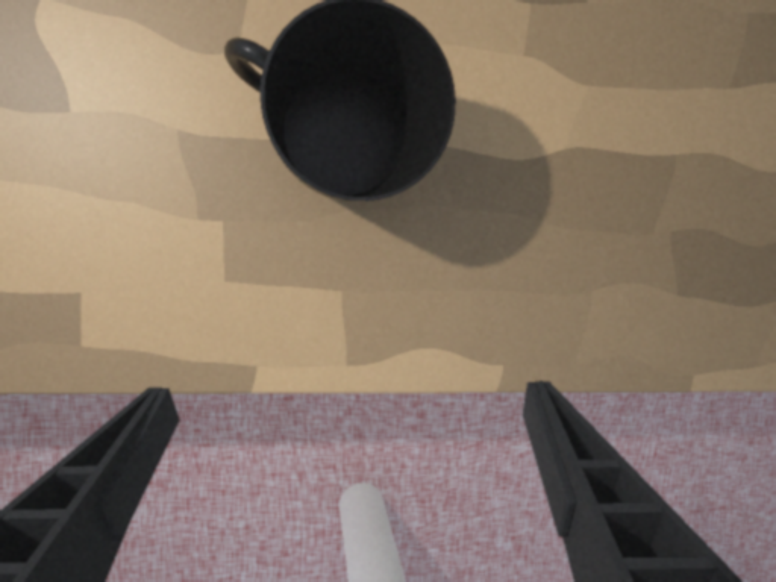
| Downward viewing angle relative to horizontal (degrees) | 78 |
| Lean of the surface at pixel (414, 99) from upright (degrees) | 4 |
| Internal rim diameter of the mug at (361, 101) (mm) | 92 |
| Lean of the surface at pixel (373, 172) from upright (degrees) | 90 |
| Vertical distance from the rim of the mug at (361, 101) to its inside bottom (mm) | 102 |
